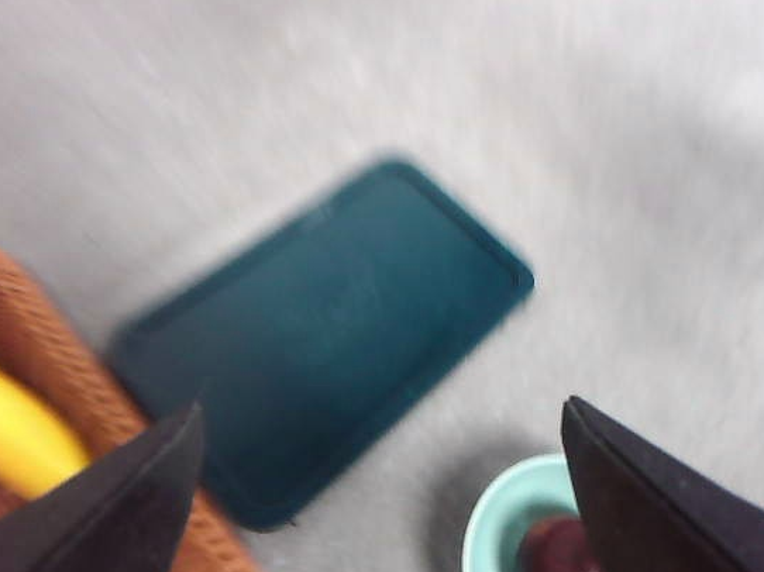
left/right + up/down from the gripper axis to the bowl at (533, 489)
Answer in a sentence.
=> Move 8.6 cm right and 18.6 cm down.
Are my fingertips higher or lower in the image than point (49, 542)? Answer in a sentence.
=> The fingertips are higher in the image.
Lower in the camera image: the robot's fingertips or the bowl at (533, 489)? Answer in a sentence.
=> In the camera image, the bowl at (533, 489) appears lower than the robot's fingertips.
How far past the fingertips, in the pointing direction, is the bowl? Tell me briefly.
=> 20.3 cm or so.
